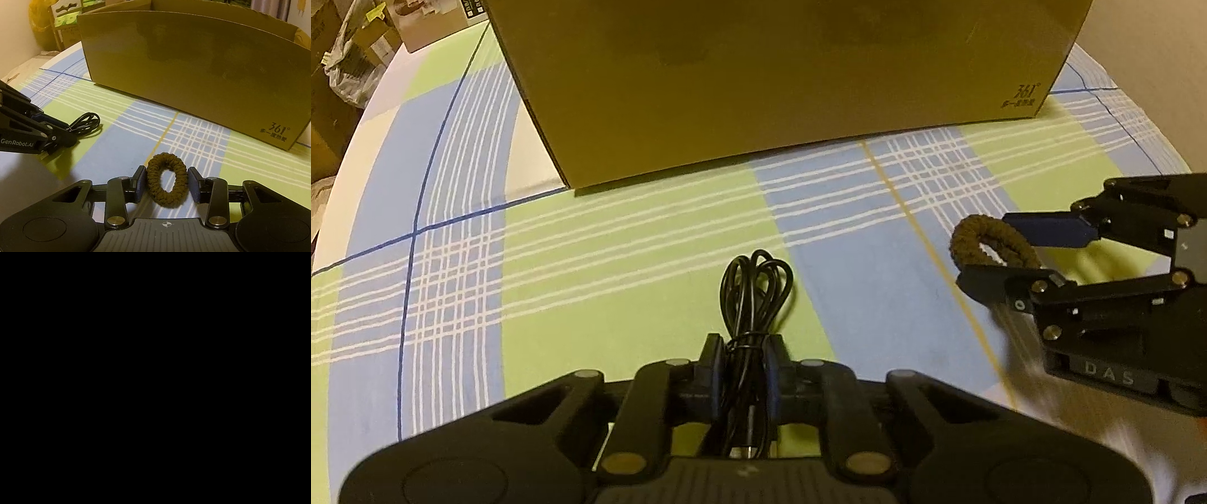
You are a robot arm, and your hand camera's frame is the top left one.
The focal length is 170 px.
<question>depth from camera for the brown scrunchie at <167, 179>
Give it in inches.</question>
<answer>The brown scrunchie at <167, 179> appears at a camera distance of 6.3 inches.</answer>
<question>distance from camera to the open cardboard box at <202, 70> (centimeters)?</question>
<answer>In camera coordinates, the open cardboard box at <202, 70> has a depth of 17.8 centimeters.</answer>
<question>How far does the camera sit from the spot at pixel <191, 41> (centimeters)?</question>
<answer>The spot at pixel <191, 41> has a depth from the camera of 15.9 centimeters.</answer>
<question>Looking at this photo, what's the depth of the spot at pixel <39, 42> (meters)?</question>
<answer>The estimated depth of the spot at pixel <39, 42> from the camera is 1.301 meters.</answer>
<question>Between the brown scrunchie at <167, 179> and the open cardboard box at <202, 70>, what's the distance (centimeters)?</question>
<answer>Straight-line distance, the brown scrunchie at <167, 179> to the open cardboard box at <202, 70>: 11.9 centimeters.</answer>
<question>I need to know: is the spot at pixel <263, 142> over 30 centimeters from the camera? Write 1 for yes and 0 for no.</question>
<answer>0</answer>
